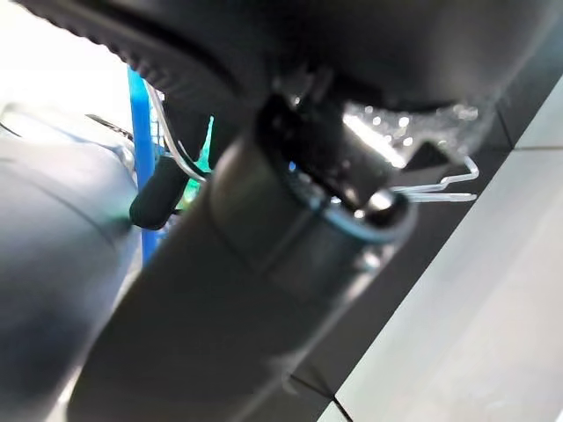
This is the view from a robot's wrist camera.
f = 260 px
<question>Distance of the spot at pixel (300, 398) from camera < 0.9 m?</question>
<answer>Yes.</answer>
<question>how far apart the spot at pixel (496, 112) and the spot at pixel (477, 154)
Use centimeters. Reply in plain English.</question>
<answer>Straight-line distance, the spot at pixel (496, 112) to the spot at pixel (477, 154): 10.8 cm.</answer>
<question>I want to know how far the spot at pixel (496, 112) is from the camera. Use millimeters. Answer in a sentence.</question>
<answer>Along the camera's viewing axis, the spot at pixel (496, 112) is 625 mm out.</answer>
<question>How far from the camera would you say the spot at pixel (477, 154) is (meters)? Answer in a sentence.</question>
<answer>From where the picture was taken, the spot at pixel (477, 154) is about 0.631 m away.</answer>
